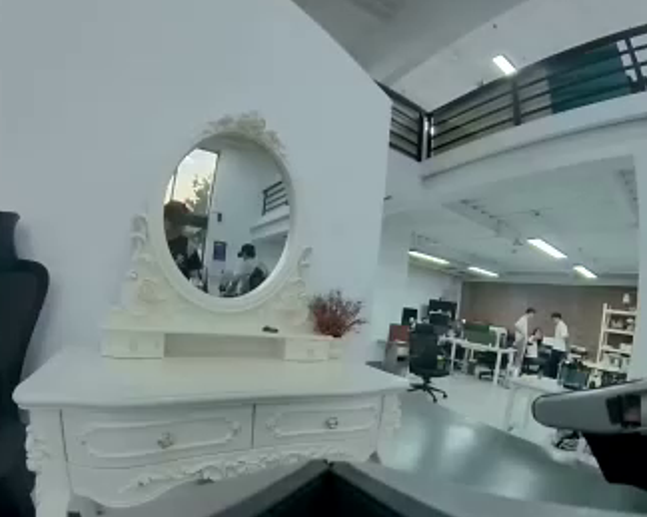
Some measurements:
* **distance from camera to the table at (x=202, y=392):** 55 cm
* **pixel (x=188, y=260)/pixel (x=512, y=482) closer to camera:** pixel (x=188, y=260)
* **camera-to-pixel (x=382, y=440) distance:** 79 cm
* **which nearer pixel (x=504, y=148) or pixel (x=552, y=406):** pixel (x=552, y=406)
